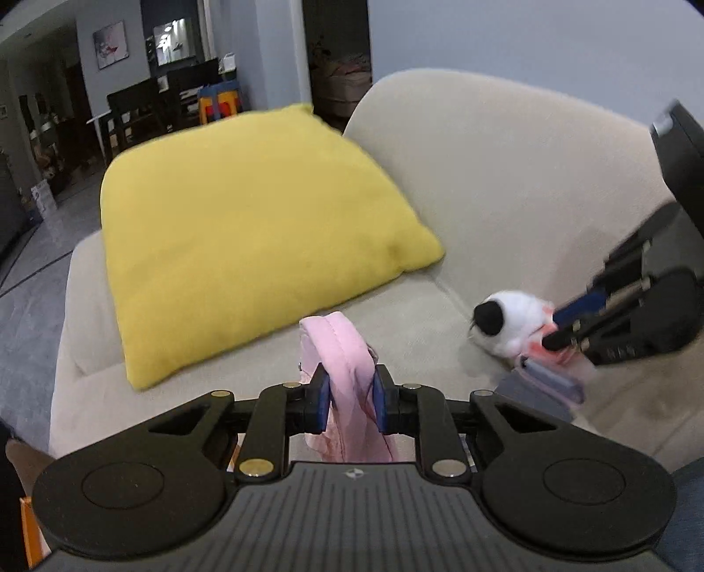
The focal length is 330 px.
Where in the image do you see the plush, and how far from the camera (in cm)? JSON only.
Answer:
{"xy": [513, 321], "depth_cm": 28.3}

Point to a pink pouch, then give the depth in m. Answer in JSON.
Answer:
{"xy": [348, 383], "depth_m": 0.124}

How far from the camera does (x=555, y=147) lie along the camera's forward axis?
0.940ft

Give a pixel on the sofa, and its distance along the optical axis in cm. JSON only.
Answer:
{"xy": [506, 185], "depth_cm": 34.7}

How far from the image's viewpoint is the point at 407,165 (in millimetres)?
485

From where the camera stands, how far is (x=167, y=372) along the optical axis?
32.8 cm

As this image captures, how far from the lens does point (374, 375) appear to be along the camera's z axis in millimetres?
126

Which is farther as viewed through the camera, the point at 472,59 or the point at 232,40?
the point at 232,40

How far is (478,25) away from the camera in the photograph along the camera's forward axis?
1.540 ft

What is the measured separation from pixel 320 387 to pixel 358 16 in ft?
12.404

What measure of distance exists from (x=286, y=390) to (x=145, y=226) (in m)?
0.353

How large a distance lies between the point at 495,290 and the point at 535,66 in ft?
1.427

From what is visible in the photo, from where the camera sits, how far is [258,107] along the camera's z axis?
178.7 centimetres

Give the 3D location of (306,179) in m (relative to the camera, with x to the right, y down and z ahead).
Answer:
(-0.058, -0.142, 0.396)

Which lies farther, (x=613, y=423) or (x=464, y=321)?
(x=464, y=321)

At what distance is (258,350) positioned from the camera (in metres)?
0.372

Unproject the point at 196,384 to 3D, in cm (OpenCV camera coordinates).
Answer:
(-18.0, 10.6, 33.9)

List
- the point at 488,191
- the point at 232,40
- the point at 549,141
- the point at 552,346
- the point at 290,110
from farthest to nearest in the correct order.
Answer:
the point at 232,40 → the point at 290,110 → the point at 488,191 → the point at 549,141 → the point at 552,346

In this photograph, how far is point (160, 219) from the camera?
0.344 metres

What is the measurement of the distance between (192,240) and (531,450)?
0.372 meters
